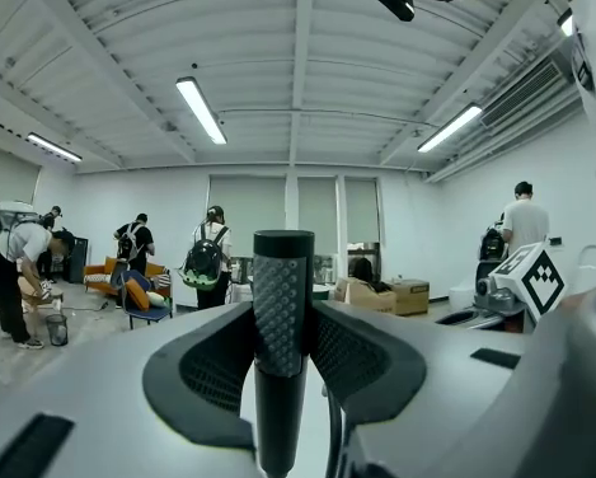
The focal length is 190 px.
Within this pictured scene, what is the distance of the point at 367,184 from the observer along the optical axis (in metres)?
3.65

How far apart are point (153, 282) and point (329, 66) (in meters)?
3.61

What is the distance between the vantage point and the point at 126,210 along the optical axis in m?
2.97

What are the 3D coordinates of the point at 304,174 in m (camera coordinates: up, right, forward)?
(1.186, 0.130, 3.438)

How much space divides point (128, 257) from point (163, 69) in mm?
2377

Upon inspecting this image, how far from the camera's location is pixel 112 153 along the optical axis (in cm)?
251.9

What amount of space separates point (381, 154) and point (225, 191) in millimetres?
2972

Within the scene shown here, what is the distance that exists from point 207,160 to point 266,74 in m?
2.06

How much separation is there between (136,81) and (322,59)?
1968 mm

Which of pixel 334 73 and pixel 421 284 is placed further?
pixel 421 284

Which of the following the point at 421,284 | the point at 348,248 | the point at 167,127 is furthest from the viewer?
the point at 348,248

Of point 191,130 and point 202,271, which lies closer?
point 202,271

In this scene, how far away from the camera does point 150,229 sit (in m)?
3.06

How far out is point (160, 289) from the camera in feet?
8.63

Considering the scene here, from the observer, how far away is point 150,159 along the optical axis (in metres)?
2.91

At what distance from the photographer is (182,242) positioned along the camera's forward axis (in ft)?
10.31

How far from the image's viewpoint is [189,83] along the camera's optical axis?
3.793 ft

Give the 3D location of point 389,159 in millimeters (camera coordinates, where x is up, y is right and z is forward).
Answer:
(1463, 1772, 3320)

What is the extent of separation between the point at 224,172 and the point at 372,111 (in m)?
2.70

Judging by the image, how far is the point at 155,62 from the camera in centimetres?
106.9

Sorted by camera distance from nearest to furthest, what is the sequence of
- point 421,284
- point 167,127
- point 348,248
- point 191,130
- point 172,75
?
point 172,75 < point 167,127 < point 191,130 < point 421,284 < point 348,248

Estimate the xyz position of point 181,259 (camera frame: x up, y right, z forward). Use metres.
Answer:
(-0.427, -2.078, 3.118)

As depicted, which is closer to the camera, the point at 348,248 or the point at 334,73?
the point at 334,73
